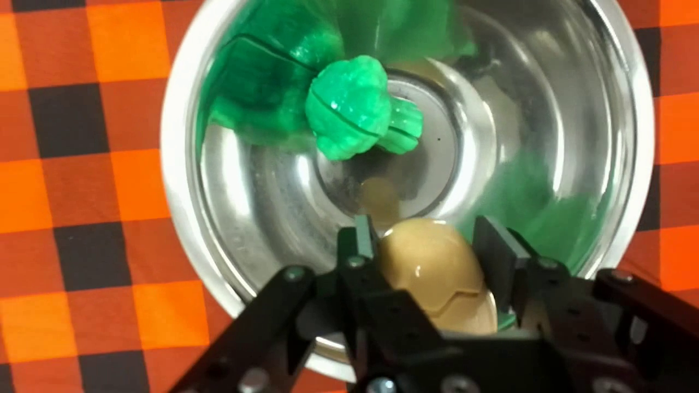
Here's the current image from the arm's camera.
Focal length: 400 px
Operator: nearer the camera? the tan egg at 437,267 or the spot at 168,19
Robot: The tan egg at 437,267
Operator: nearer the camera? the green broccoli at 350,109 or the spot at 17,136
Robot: The green broccoli at 350,109
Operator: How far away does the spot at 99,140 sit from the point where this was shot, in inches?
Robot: 9.3 in
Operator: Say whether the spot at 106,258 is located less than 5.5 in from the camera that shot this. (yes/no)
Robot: No
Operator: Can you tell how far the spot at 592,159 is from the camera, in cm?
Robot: 17.3 cm
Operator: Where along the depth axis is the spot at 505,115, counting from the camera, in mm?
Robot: 212 mm
